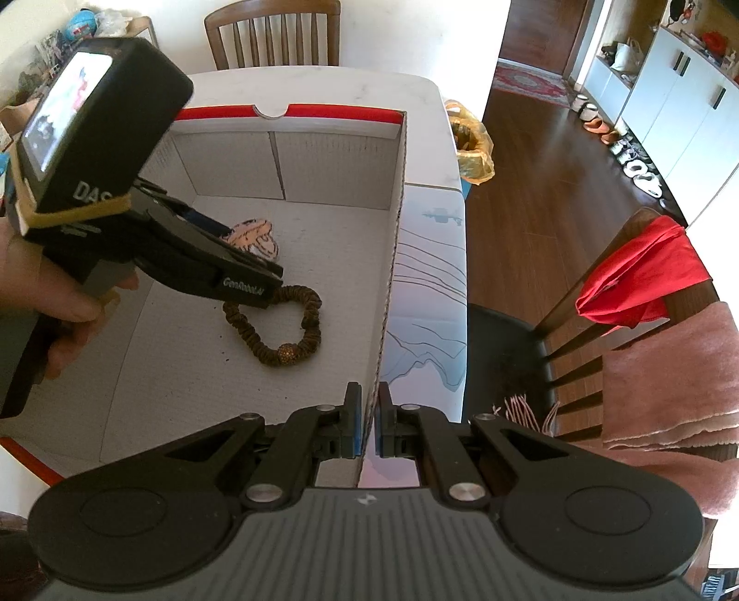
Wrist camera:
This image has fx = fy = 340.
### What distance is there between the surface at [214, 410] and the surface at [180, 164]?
Around 0.224 m

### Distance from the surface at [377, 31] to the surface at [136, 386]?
Around 1.253 m

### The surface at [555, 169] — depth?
Around 1.501 m

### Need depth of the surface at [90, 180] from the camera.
Around 0.091 m

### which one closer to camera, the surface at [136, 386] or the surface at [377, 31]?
The surface at [136, 386]

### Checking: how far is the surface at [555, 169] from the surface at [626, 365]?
Around 1.552 m

